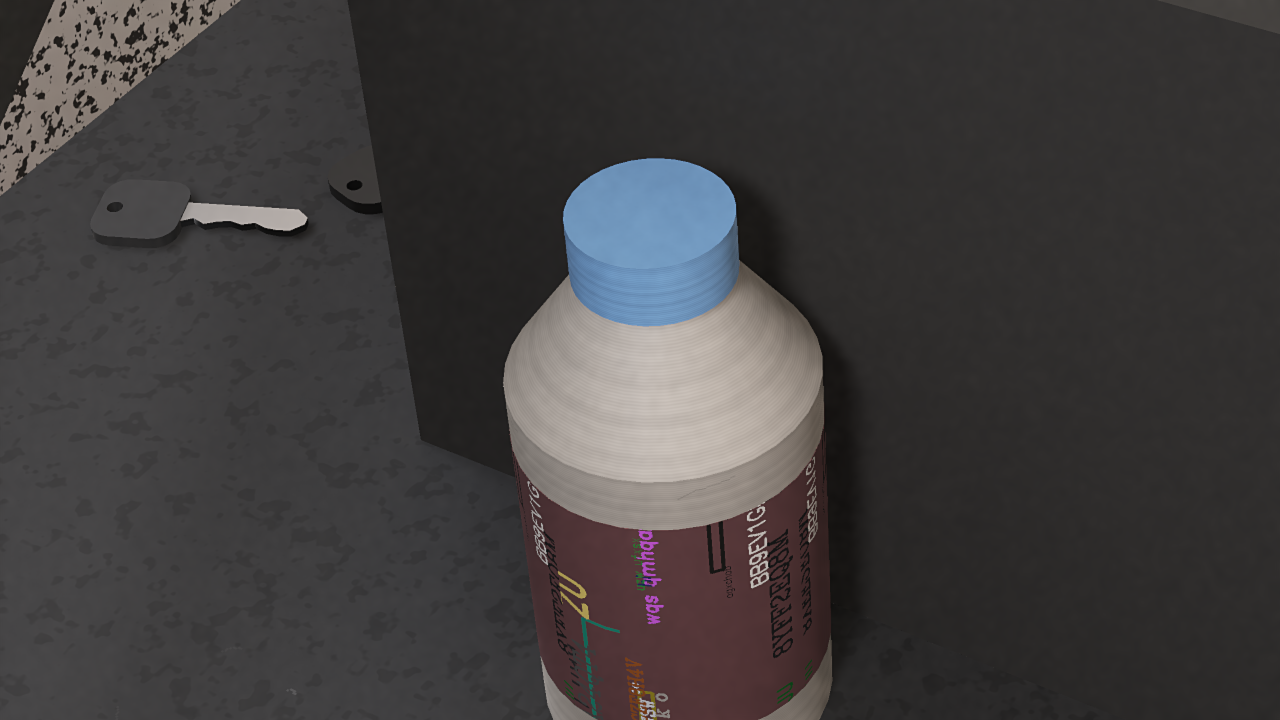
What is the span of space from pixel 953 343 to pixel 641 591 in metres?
0.07

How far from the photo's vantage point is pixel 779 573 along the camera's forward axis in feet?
1.68

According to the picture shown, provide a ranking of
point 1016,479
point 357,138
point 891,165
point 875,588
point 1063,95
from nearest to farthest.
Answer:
point 1063,95, point 891,165, point 1016,479, point 875,588, point 357,138

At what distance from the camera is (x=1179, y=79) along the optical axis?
44.1cm

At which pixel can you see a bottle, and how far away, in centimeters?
(671, 465), 48.5 centimeters

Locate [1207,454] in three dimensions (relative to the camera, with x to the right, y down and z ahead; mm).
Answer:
(100, 17, 490)

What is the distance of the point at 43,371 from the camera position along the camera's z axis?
0.64 metres

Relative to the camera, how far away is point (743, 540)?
1.640ft

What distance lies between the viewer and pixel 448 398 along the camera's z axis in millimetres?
603

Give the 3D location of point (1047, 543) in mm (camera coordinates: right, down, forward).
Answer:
(77, 35, 527)

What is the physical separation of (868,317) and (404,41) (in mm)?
105

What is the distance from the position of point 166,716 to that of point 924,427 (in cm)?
16.5

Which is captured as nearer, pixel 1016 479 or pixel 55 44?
pixel 1016 479

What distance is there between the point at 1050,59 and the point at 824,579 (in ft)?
0.41

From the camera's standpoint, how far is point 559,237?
54.9 cm

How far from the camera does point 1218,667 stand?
52.3 cm

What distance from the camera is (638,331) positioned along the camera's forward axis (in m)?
0.48

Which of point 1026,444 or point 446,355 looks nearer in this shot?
point 1026,444
